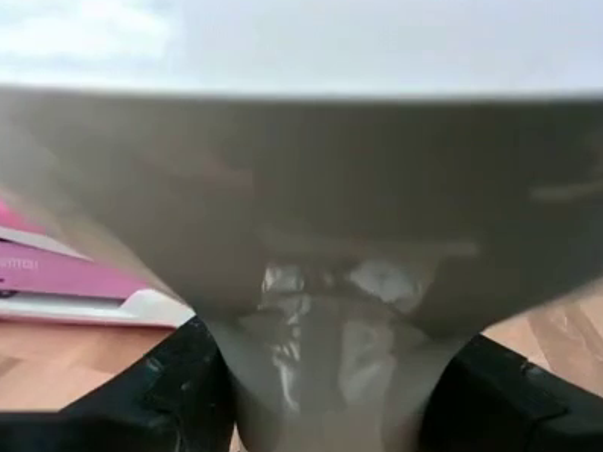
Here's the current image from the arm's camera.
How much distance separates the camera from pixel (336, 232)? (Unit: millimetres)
About 52 millimetres.
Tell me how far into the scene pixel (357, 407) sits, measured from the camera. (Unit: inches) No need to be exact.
3 inches from the camera.
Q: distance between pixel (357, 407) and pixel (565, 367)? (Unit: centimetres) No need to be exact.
They're about 28 centimetres apart.
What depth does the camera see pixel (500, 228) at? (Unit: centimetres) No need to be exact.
5 centimetres, roughly.
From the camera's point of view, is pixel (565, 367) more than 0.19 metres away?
Yes
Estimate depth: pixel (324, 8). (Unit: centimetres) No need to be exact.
About 4 centimetres from the camera.
